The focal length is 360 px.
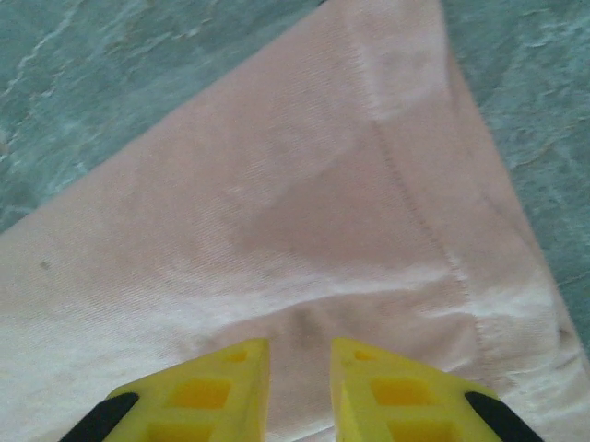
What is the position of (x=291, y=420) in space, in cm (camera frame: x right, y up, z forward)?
(-0.3, -7.2, 12.8)

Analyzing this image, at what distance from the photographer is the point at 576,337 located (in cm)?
13.5

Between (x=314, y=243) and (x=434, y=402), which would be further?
(x=314, y=243)

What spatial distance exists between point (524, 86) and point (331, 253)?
0.080 metres

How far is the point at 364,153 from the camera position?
0.108m

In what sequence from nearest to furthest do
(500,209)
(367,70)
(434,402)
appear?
1. (434,402)
2. (367,70)
3. (500,209)

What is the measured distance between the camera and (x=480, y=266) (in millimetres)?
113

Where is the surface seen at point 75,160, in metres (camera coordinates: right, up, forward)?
(-0.077, 0.020, 0.124)

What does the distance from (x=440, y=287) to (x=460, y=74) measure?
0.221ft

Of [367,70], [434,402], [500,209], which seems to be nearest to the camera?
[434,402]

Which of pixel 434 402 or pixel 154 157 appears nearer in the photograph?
pixel 434 402

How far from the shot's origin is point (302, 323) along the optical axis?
0.120m

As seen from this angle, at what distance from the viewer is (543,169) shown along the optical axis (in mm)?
119

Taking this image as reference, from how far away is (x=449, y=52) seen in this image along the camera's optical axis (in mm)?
110

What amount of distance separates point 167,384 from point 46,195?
9.8cm

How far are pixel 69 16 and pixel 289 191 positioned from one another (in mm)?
88

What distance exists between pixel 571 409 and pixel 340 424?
0.125 metres

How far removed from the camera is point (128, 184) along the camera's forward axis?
0.366 feet

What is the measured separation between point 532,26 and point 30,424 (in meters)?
0.227

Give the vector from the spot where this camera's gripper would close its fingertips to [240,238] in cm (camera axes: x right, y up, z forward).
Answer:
(-1.7, 2.9, 1.2)

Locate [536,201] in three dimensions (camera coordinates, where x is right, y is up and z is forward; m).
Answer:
(0.081, 0.006, 0.122)

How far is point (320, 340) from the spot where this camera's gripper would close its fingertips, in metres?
0.029

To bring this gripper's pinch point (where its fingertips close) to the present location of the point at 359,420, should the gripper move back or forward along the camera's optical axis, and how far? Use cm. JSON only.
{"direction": "back", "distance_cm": 3.7}

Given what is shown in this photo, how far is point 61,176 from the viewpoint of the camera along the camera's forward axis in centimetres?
12.5

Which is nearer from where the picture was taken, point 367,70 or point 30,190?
point 367,70

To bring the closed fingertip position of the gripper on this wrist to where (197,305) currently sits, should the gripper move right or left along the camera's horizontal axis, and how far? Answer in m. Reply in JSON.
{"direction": "left", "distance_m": 0.032}

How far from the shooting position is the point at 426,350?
121mm
